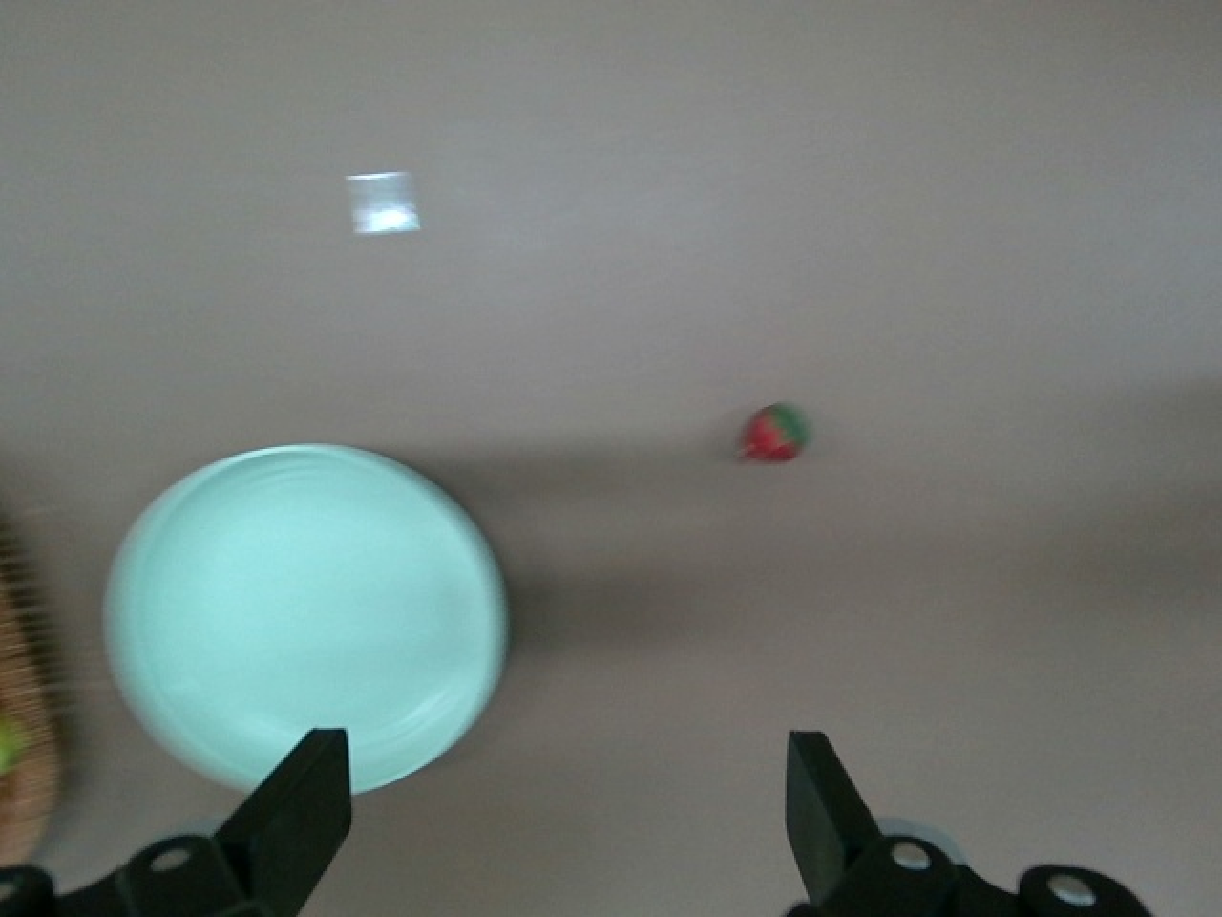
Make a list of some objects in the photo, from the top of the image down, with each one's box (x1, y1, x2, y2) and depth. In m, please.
- red strawberry: [741, 403, 808, 462], 0.402 m
- turquoise plate: [107, 445, 506, 793], 0.406 m
- brown wicker basket: [0, 518, 61, 865], 0.387 m

